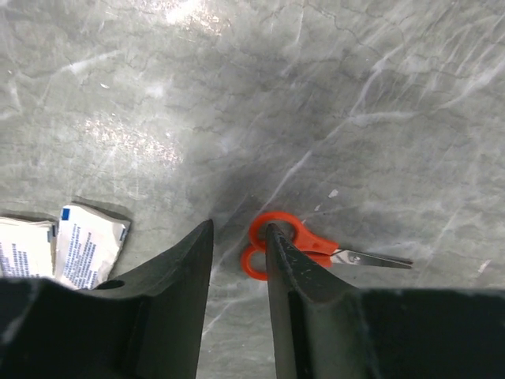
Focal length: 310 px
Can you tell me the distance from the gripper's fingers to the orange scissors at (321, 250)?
Roughly 44mm.
